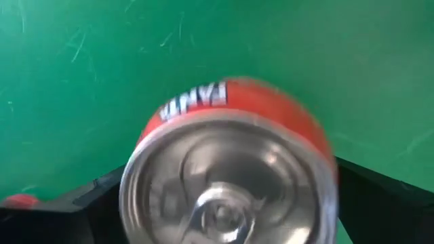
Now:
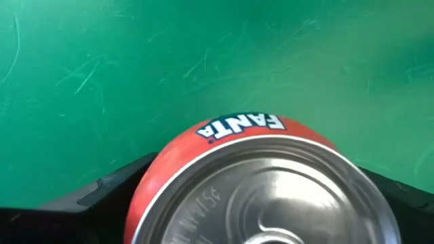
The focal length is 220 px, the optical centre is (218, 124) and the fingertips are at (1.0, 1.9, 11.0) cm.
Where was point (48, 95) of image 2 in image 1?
[53, 63]
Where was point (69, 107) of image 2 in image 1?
[69, 74]
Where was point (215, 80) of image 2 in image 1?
[191, 50]
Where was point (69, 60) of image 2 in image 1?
[63, 31]
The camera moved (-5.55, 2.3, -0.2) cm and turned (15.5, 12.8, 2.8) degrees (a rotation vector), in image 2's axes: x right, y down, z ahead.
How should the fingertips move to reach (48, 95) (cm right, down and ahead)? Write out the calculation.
In image 1: (53, 63)
Lens distortion: small
Without the rotation = (53, 63) rotated by (-15.5, -12.8, -2.8) degrees = (-34, 128)
Disparity in x = -34 - 48 = -82 px
Pixels from centre = -34 - 218 = -252 px
Depth = (focal length * move right - pixels from centre * move ahead) / disparity = (220 * (-5.55) - (-252) * (-0.2)) / (-82) = (-1221 - 50.4) / (-82) = -1271.4 / (-82) = 15.5 cm
Right of the camera ~ -12.2 cm
Down from the camera ~ -2.1 cm
From the fingertips = (right, down, depth) - fingertips = (-12.2, -2.1, 15.5) - (1.0, 1.9, 11.0) = (-13.2, -4.0, 4.5) cm
Is that point where the fingertips would close? no
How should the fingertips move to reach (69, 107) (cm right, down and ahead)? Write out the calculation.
In image 1: (69, 74)
Lens distortion: small
Without the rotation = (69, 74) rotated by (-15.5, -12.8, -2.8) degrees = (-13, 141)
Disparity in x = -13 - 69 = -82 px
Pixels from centre = -13 - 218 = -231 px
Depth = (focal length * move right - pixels from centre * move ahead) / disparity = (220 * (-5.55) - (-231) * (-0.2)) / (-82) = (-1221 - 46.2) / (-82) = -1267.2 / (-82) = 15.5 cm
Right of the camera = (x - centre x) * depth / focal length = (69 - 218) * 15.5 / 220 = -10.5 cm
Down from the camera = (y - centre y) * depth / focal length = (107 - 124) * 15.5 / 220 = -1.2 cm
From the fingertips = (right, down, depth) - fingertips = (-10.5, -1.2, 15.5) - (1.0, 1.9, 11.0) = (-11.5, -3.1, 4.5) cm
Is that point where the fingertips would close? no
